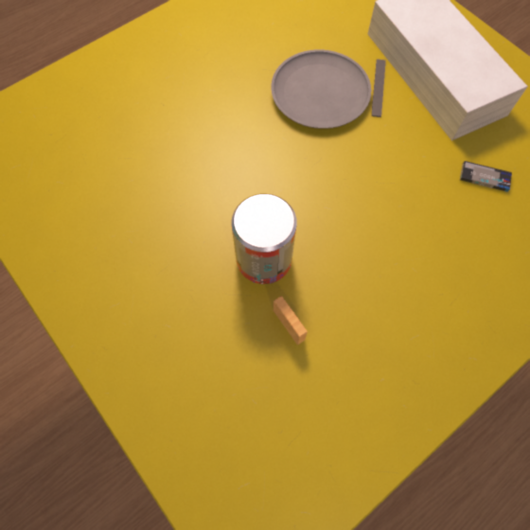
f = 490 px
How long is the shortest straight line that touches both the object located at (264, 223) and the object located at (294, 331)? Around 31 mm
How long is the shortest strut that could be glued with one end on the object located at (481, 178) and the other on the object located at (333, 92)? Around 162 mm
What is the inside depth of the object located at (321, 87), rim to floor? Around 11 mm
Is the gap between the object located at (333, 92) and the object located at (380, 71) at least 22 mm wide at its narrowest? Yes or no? No
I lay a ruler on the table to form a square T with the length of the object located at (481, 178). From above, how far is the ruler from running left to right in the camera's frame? Around 73°
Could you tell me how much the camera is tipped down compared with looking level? Around 67°
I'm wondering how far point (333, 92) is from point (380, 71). Around 88 mm
